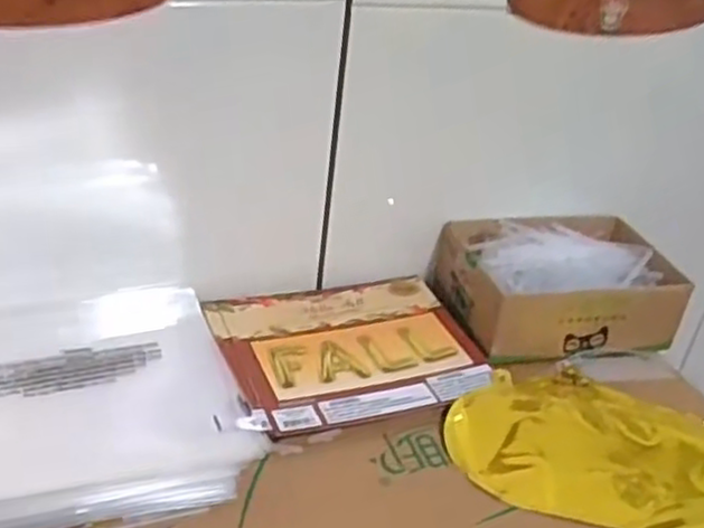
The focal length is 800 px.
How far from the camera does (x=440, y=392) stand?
2.065ft

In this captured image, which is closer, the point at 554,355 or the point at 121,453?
the point at 121,453

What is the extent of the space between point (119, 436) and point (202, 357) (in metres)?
0.099

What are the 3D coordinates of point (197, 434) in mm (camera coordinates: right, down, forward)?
(-106, 117, 544)

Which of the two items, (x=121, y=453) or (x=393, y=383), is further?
(x=393, y=383)

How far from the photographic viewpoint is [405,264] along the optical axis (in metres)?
0.756

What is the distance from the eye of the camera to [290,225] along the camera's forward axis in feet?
2.313

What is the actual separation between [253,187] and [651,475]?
1.265 ft

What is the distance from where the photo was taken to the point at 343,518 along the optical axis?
521mm

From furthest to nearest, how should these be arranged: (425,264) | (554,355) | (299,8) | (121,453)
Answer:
(425,264) > (554,355) > (299,8) > (121,453)

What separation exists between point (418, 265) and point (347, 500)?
0.283m

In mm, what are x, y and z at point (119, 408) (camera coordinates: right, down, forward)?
(-162, 101, 554)

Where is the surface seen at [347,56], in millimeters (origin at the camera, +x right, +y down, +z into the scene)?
(-4, -164, 632)

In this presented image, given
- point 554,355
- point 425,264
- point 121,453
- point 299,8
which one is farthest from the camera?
point 425,264

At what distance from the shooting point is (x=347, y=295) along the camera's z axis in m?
0.725

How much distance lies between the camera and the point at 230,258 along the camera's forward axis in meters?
0.709

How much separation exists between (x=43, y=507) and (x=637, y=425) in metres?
0.436

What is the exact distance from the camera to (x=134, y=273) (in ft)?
2.271

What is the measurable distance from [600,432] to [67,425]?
0.394 meters

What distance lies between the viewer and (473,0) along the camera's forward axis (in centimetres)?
63.8

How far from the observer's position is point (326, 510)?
1.722 ft

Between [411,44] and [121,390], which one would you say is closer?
[121,390]

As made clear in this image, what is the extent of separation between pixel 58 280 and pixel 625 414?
1.564ft
